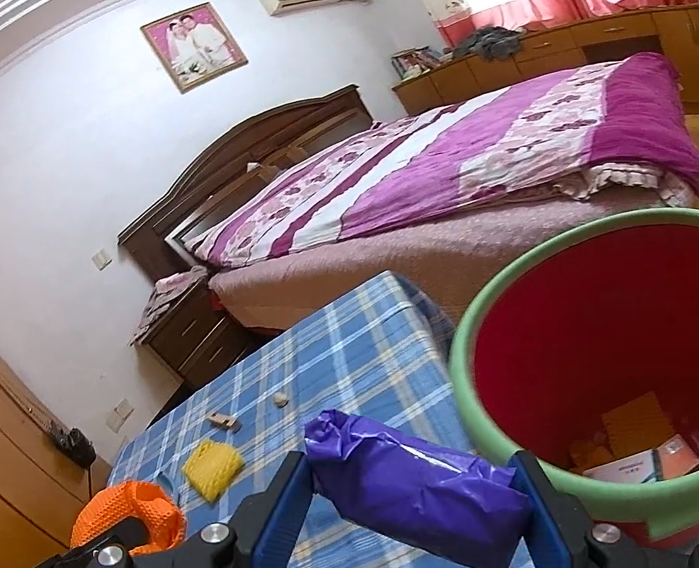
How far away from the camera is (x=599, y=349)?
12.71 inches

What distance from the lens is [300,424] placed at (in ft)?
1.106

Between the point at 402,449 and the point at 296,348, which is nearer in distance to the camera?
the point at 402,449

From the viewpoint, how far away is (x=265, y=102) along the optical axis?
2488mm

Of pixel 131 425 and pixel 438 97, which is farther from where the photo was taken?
pixel 438 97

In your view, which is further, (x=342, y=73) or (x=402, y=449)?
(x=342, y=73)

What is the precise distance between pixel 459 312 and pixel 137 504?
75.6 cm

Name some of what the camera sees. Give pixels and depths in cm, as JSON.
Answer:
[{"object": "purple wrapper", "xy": [420, 499], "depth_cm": 9.1}]

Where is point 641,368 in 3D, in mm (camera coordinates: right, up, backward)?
(309, -77, -319)

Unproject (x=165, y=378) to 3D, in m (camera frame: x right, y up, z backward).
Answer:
(-1.055, -0.481, -1.972)

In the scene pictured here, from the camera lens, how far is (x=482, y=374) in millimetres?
253

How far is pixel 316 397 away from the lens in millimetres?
359

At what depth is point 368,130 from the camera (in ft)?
9.407

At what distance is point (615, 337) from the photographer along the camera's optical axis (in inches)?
12.25

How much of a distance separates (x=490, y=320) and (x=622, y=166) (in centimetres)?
42.7

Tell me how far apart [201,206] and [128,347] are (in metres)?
0.881

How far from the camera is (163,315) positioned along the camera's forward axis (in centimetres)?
171.6

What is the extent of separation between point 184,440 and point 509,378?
409mm
